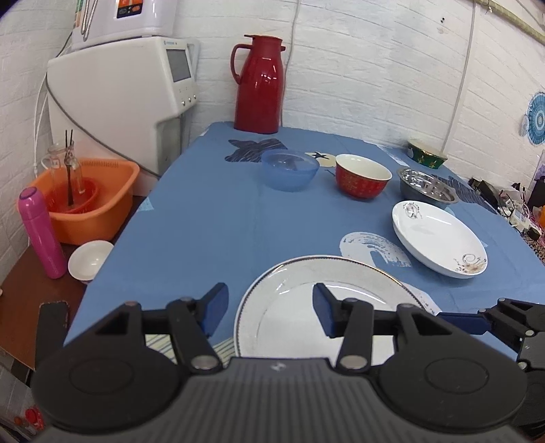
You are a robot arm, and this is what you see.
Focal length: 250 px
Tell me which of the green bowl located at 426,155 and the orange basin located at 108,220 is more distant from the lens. The green bowl.
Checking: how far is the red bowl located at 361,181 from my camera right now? 40.1 centimetres.
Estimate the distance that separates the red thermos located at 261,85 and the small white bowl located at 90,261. 61.5 centimetres.
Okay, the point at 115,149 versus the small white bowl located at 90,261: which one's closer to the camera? The small white bowl located at 90,261.
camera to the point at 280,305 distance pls 21.5 centimetres.
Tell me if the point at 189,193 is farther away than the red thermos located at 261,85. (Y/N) N.
